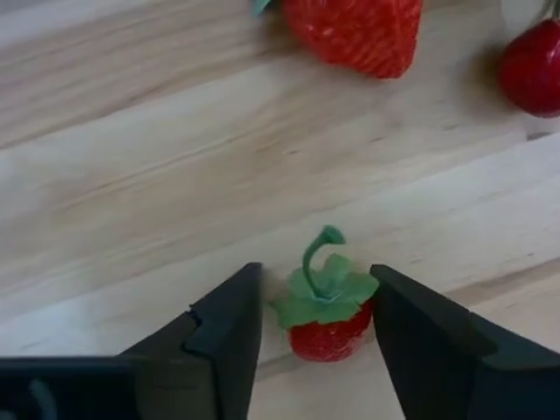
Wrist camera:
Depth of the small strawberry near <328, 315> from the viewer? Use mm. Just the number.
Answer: 99
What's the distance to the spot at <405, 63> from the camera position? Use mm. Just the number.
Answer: 94
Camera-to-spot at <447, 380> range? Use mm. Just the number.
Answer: 65
